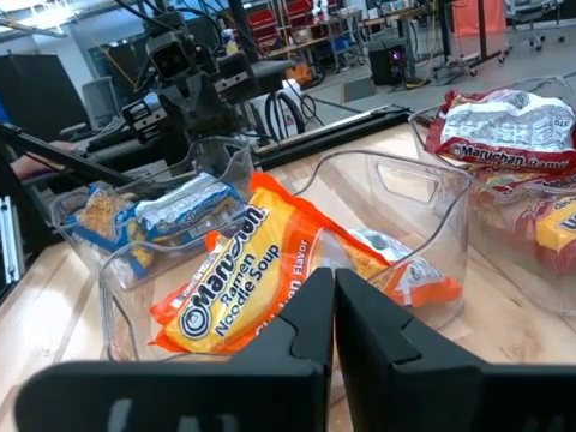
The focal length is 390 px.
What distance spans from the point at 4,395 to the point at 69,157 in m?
0.512

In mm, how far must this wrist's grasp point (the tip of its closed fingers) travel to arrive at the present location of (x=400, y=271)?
156

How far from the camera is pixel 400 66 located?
14.218 ft

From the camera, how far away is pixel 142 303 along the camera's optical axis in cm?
44.9

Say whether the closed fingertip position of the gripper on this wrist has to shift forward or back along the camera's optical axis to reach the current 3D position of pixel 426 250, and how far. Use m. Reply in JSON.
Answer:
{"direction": "forward", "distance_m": 0.156}

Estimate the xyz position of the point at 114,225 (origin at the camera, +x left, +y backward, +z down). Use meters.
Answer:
(0.225, -0.502, 0.012)

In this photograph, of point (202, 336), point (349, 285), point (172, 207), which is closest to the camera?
point (349, 285)

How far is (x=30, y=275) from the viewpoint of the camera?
2.024 ft

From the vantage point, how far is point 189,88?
1.711 ft

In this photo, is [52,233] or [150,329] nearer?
[150,329]

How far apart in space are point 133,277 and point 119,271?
2.1cm

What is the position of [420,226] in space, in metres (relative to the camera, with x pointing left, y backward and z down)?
(-0.149, -0.433, 0.012)

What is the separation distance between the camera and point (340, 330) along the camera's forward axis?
89mm

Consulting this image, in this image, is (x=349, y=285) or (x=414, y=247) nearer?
(x=349, y=285)

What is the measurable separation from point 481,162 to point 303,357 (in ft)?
1.186

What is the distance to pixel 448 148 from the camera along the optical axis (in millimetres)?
374

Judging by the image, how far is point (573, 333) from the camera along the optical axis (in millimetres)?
261

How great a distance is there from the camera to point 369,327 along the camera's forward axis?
0.069 m

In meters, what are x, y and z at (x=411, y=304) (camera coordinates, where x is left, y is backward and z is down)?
(-0.084, -0.261, 0.060)

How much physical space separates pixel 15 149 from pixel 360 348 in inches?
33.58

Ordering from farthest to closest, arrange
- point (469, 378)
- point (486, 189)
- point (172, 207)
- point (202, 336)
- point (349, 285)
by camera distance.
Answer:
point (172, 207) > point (486, 189) > point (202, 336) > point (349, 285) > point (469, 378)

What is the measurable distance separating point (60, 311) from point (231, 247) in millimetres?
347

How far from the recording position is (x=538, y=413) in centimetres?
3.4

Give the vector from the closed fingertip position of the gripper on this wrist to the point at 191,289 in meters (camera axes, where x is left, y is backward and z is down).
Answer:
(0.078, -0.157, 0.032)

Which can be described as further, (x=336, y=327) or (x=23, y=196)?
(x=23, y=196)

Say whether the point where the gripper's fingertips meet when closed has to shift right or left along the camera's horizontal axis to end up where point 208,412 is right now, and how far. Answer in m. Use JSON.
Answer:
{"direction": "left", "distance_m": 0.018}

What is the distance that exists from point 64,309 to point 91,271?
0.067 meters
